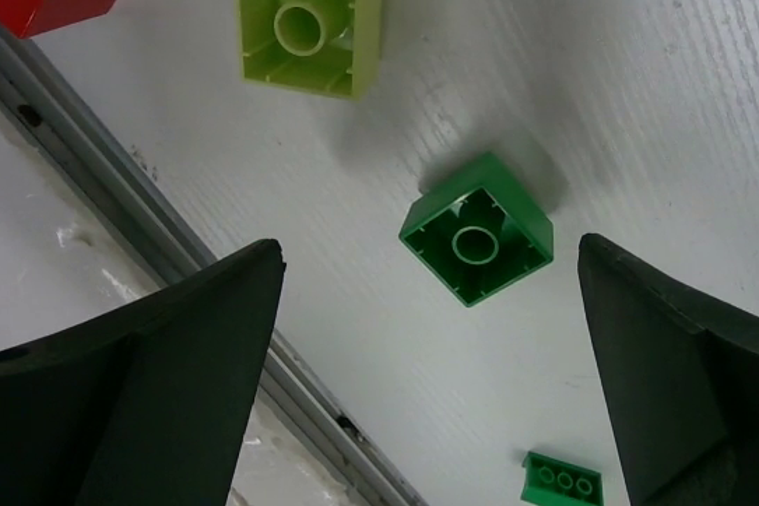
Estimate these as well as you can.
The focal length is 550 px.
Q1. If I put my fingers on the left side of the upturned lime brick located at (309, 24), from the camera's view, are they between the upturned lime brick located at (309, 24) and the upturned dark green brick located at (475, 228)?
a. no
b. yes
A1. a

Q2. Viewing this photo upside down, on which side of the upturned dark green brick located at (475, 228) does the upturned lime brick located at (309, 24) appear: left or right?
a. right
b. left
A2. a

